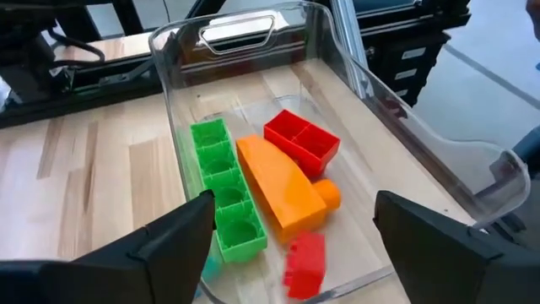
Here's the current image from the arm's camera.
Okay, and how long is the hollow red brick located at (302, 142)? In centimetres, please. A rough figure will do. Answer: Roughly 6 centimetres
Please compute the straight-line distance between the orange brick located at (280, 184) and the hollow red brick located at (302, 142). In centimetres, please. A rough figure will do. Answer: Roughly 5 centimetres
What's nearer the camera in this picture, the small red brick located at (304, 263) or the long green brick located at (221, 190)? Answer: The small red brick
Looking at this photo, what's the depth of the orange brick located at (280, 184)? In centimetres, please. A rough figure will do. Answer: Roughly 21 centimetres
